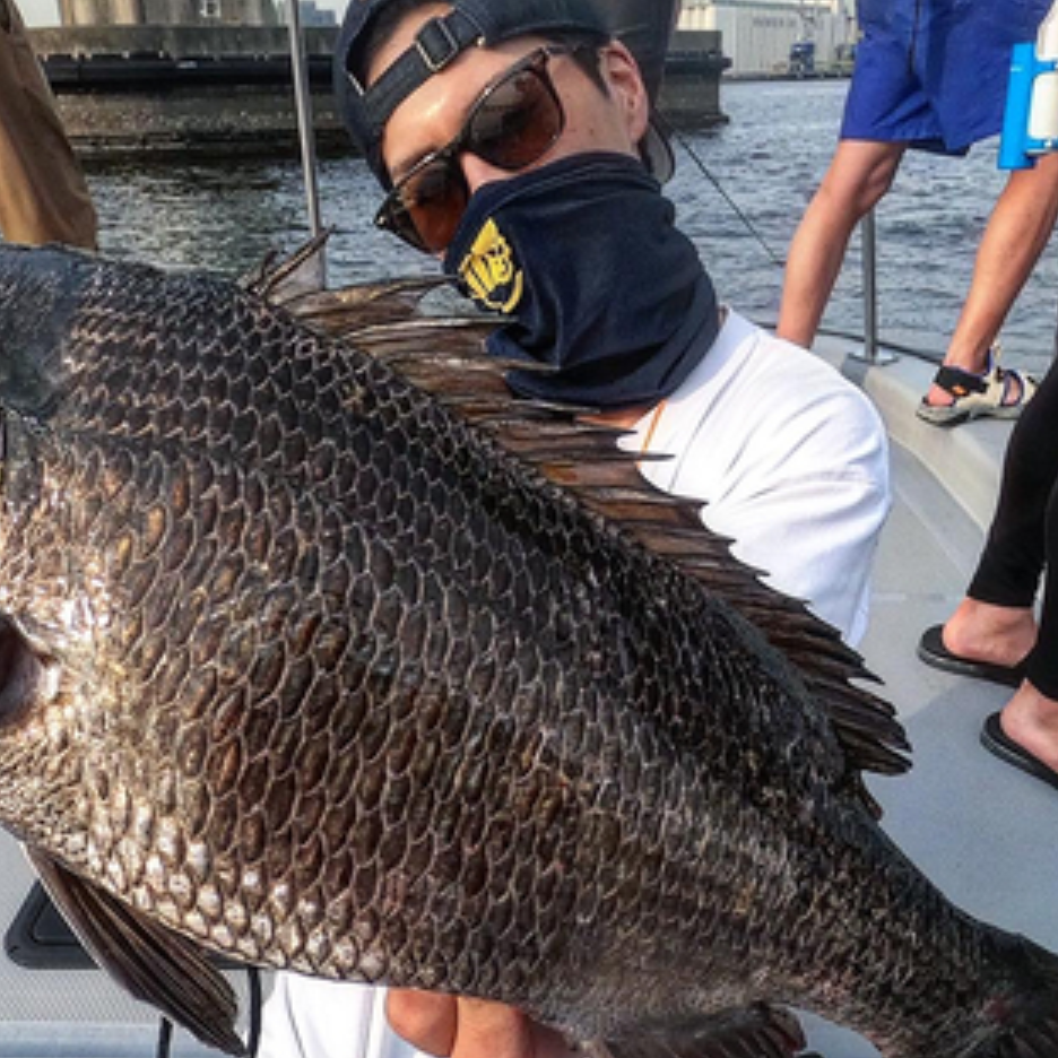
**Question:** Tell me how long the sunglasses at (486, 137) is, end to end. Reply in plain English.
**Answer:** Around 0.149m, longest side.

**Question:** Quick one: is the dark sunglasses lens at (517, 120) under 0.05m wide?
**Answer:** no

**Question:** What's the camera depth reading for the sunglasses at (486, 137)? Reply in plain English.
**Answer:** About 0.890m from the camera.

